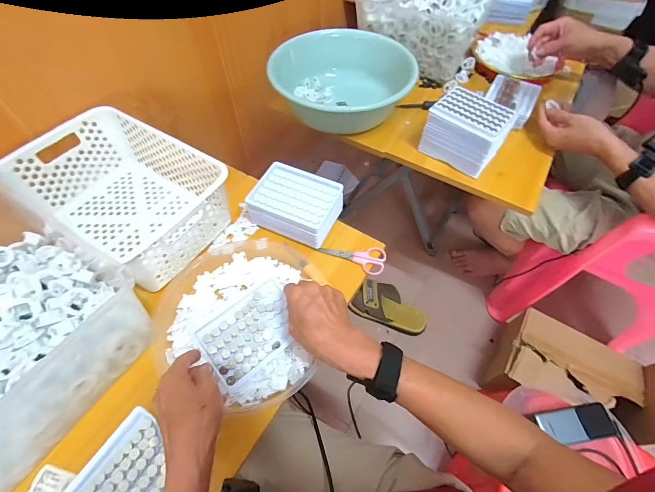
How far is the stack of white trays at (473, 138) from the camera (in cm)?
61.4
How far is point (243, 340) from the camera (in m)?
0.428
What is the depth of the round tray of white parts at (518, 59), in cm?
80.8
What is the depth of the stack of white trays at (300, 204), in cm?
54.7
